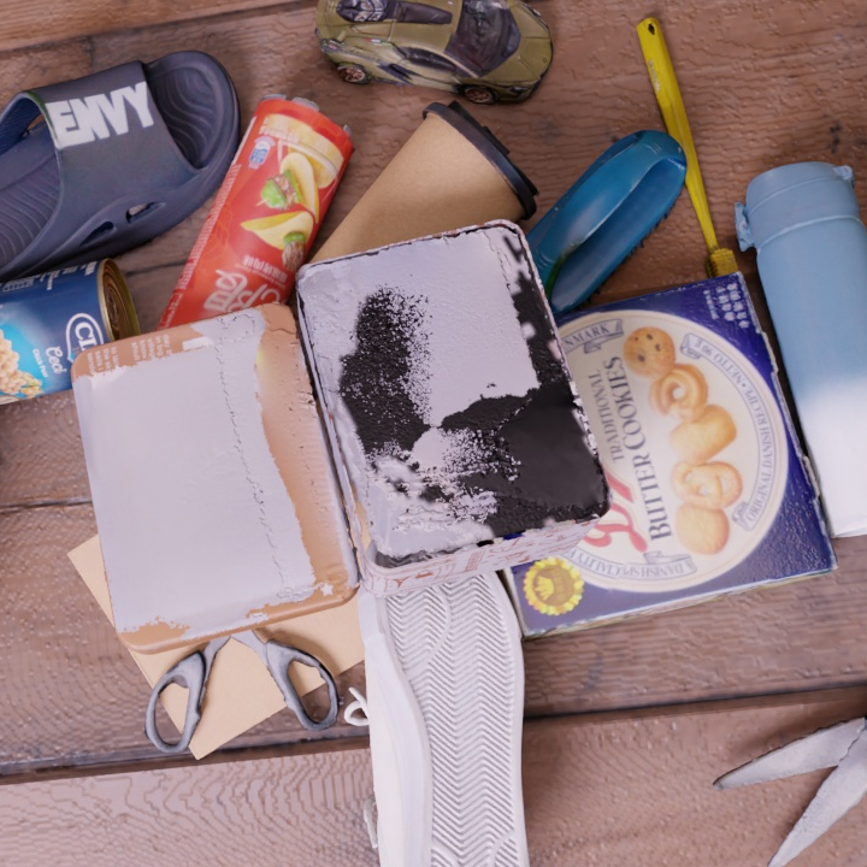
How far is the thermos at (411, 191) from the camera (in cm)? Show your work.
Edges: (313, 256), (535, 210)
Physical size parallel to the image plane ~ 13.9 cm
Size in pixels = sqrt((535 - 313)**2 + (256 - 210)**2) = 227 px
Focal length ~ 1100 px
Distance = focal length * physical size / size in pixels = 1100 * 13.9 / 227 = 67.4 cm
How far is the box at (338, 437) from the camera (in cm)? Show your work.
Edges: (92, 492), (571, 375)
Physical size parallel to the image plane ~ 26.4 cm
Size in pixels = sqrt((571 - 92)**2 + (492 - 375)**2) = 493 px
Distance = focal length * physical size / size in pixels = 1100 * 26.4 / 493 = 58.9 cm
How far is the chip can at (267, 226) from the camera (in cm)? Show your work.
Edges: (302, 98), (200, 321)
Physical size parallel to the image plane ~ 15.3 cm
Size in pixels = sqrt((302 - 200)**2 + (321 - 98)**2) = 245 px
Distance = focal length * physical size / size in pixels = 1100 * 15.3 / 245 = 68.7 cm
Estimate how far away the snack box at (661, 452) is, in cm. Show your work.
Edges: (505, 575), (820, 498)
Physical size parallel to the image plane ~ 19.1 cm
Size in pixels = sqrt((820 - 505)**2 + (575 - 498)**2) = 324 px
Distance = focal length * physical size / size in pixels = 1100 * 19.1 / 324 = 64.8 cm
